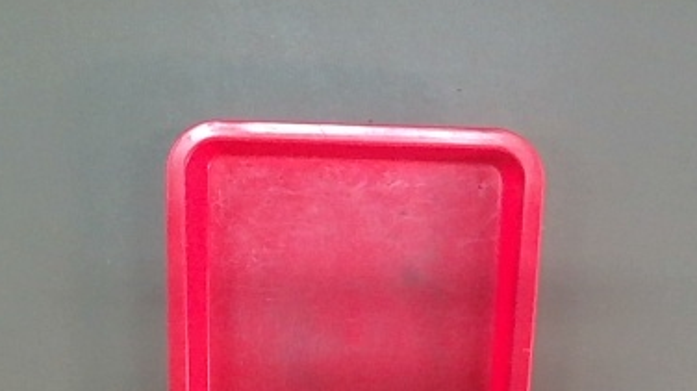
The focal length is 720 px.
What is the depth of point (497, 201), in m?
0.531
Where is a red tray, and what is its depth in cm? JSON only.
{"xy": [353, 264], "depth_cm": 53.8}
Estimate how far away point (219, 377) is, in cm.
55.2
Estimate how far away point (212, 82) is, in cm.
51.8
